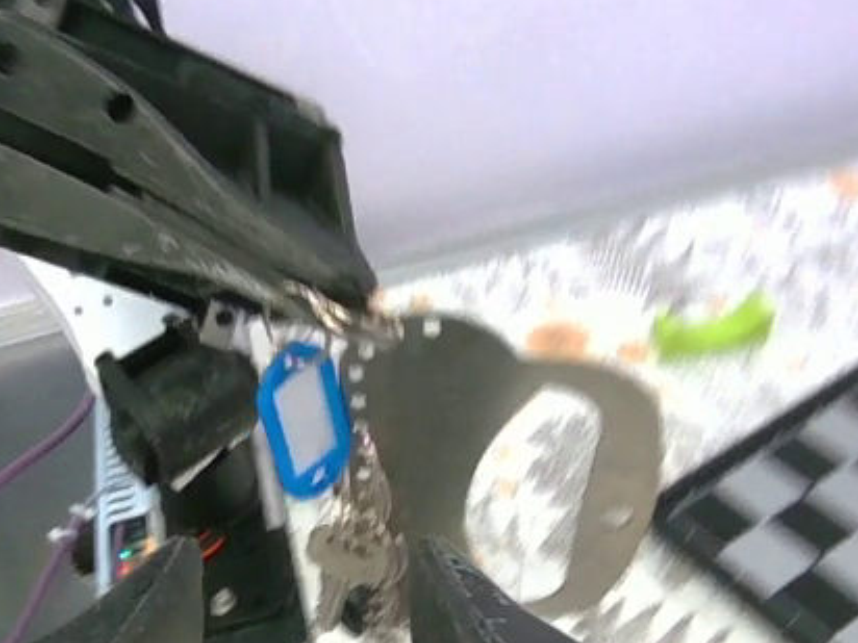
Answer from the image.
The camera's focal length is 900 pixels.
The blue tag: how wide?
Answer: 2.0 centimeters
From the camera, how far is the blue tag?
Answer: 21.1 centimeters
